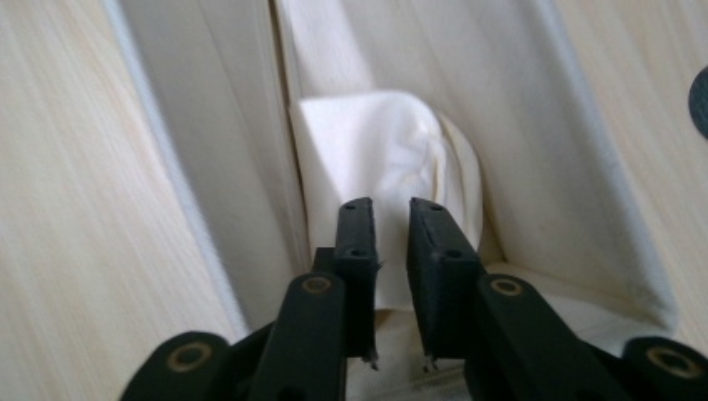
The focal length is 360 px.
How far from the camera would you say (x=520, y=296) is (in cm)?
6.6

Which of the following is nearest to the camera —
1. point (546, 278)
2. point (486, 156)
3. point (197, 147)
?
point (197, 147)

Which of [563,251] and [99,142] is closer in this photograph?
[563,251]

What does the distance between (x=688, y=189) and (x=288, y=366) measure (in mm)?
233

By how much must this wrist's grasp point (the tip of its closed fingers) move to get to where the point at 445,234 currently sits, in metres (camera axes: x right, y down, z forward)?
(0.012, 0.001, -0.029)

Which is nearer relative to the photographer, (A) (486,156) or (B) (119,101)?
(A) (486,156)

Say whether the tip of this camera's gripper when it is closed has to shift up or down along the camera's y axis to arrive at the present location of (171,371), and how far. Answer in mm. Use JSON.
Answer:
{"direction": "down", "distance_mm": 18}

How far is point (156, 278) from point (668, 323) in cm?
20.4

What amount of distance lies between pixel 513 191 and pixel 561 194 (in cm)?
3.1

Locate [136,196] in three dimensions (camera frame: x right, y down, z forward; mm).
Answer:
(-113, -2, 188)

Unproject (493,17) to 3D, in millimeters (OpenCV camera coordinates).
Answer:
(42, -55, 108)

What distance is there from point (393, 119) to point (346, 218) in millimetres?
60

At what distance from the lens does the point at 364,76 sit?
17.7cm

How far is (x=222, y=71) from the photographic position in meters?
0.172

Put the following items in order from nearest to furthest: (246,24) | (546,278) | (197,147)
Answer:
(197,147) → (546,278) → (246,24)

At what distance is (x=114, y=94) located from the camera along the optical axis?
0.621 ft

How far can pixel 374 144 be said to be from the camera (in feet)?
0.459

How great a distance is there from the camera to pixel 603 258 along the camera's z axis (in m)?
0.099

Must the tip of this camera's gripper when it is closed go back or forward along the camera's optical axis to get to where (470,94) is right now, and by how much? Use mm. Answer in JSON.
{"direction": "forward", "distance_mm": 22}

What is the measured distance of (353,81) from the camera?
0.580 ft

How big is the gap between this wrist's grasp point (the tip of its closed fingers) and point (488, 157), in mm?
59

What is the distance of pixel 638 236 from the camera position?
86 millimetres

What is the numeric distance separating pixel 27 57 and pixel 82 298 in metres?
0.130

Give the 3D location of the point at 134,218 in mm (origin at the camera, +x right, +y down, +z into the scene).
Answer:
(-114, 9, 188)

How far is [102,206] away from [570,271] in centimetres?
21.1

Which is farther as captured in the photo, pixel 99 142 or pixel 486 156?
pixel 99 142

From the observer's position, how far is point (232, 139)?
140mm
